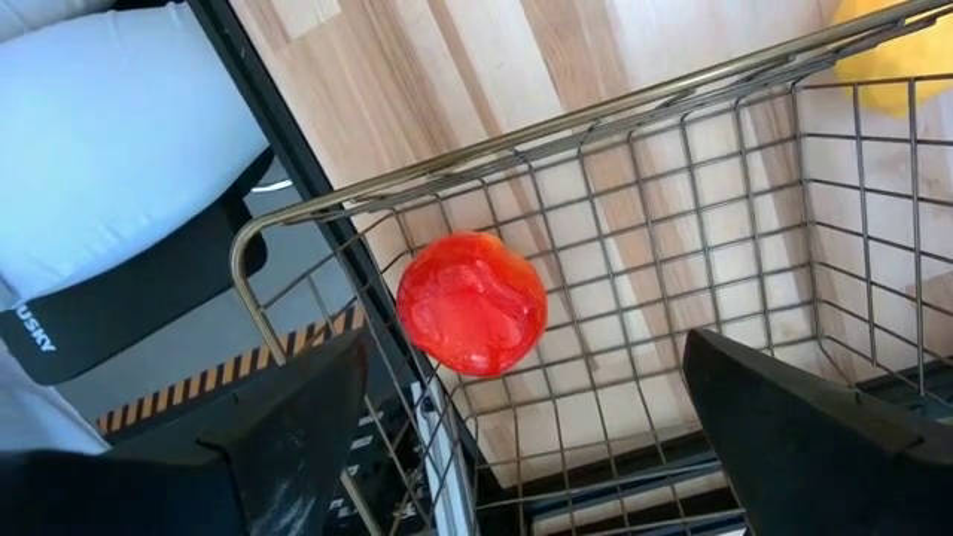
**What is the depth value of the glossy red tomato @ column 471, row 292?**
23.4 cm

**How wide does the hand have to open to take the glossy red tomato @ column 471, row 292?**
7.5 cm

